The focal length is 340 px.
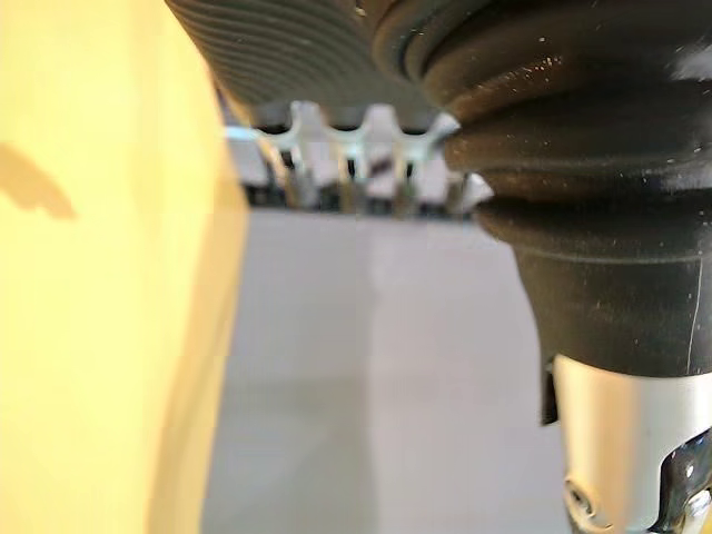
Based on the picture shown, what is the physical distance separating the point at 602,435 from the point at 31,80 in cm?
25.6

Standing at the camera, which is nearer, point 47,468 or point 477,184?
point 477,184

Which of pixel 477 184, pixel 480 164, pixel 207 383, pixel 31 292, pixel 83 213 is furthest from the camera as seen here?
pixel 207 383

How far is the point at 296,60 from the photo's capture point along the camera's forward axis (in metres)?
0.074

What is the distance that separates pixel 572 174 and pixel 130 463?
31.4cm

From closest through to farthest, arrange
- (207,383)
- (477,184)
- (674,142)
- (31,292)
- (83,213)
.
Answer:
(674,142), (477,184), (31,292), (83,213), (207,383)

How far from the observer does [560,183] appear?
6.1 centimetres

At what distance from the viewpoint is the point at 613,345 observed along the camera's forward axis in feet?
0.264

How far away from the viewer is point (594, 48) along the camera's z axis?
0.047 meters

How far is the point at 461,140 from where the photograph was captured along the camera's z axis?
7.1 centimetres

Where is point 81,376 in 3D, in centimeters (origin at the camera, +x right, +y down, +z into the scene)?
(-16.1, 5.5, 18.9)

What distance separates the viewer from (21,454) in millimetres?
148

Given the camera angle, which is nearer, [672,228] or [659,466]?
[672,228]

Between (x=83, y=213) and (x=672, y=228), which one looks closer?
(x=672, y=228)

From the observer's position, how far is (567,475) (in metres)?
0.109

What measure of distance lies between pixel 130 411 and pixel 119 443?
0.021 meters

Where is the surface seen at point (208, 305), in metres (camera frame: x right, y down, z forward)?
(-0.187, 0.032, 0.394)

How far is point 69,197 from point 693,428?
265 mm

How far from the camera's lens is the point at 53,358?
16.8cm

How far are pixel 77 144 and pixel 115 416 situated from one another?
16.8 centimetres

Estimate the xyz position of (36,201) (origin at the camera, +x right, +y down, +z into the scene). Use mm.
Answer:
(-154, -35, 155)

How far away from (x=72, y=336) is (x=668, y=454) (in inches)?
10.00

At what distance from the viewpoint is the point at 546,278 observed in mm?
83
